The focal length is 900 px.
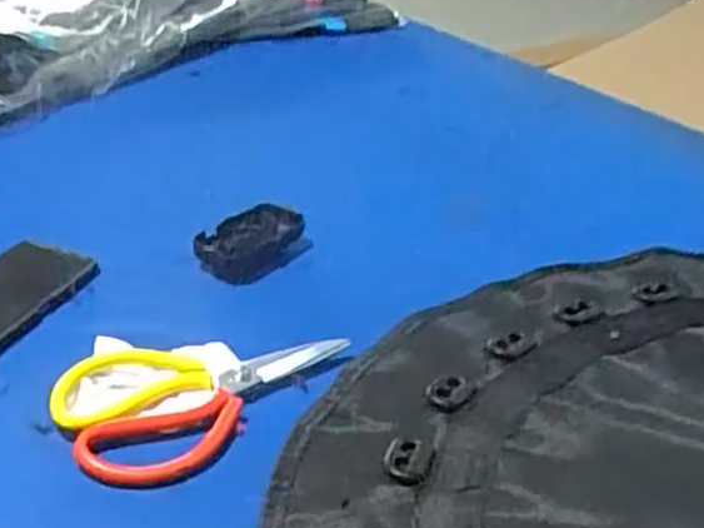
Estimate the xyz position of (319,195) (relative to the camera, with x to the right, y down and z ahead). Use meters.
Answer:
(-0.052, -0.102, 1.337)

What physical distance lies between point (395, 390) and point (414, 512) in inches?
4.62

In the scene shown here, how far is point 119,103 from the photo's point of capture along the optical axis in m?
1.190

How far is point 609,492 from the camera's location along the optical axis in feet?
1.839

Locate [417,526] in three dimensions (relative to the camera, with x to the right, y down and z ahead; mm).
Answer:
(35, 147, 520)

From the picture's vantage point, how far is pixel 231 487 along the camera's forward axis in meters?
0.536

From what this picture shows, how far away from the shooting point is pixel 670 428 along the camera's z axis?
62.3 cm

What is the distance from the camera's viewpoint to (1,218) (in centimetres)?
107.8

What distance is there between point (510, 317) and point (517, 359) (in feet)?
0.174

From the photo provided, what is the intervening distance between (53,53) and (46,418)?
635 millimetres

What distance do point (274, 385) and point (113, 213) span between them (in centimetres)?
66.9

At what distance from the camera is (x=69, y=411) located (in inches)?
21.50

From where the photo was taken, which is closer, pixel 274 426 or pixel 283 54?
pixel 274 426

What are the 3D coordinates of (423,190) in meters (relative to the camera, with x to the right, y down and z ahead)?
(0.093, -0.101, 1.246)

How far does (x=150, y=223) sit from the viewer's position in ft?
4.103

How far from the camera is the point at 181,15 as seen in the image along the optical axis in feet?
4.170

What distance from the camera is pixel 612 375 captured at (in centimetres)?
67.6

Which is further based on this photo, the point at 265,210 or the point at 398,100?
the point at 398,100

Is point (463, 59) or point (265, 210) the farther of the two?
point (463, 59)

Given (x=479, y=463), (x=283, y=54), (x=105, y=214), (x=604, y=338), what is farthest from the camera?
(x=283, y=54)

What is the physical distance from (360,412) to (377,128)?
0.745 m

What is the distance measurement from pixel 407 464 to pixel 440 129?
776 mm

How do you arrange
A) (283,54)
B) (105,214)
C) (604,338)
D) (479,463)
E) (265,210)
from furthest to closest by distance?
(283,54) → (105,214) → (265,210) → (604,338) → (479,463)
